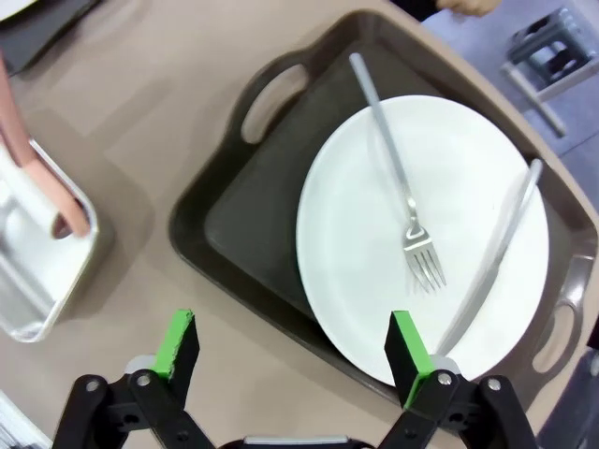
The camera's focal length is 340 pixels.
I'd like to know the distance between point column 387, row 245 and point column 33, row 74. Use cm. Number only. 39.6
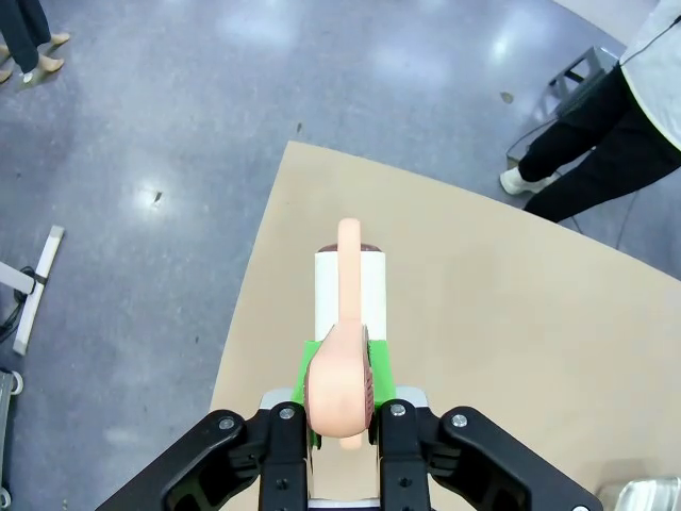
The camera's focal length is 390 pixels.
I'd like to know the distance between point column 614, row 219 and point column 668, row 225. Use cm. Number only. 57.6
